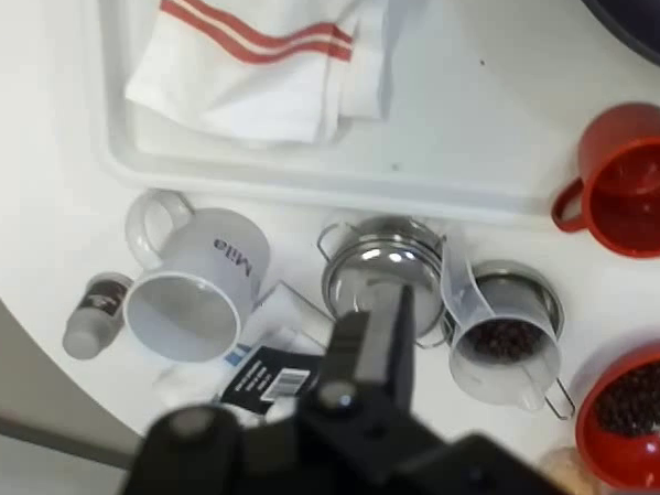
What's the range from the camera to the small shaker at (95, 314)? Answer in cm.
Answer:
From the lens, the small shaker at (95, 314) is about 66.4 centimetres away.
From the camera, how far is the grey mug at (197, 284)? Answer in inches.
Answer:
The grey mug at (197, 284) sits 24.8 inches from the camera.
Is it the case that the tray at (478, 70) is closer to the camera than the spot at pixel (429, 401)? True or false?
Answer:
True.
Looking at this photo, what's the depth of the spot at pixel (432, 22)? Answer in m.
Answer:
The spot at pixel (432, 22) lies at roughly 0.546 metres from the camera.
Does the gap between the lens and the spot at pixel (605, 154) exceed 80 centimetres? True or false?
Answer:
False.
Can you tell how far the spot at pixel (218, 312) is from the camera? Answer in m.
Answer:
The range from the camera to the spot at pixel (218, 312) is 0.632 metres.
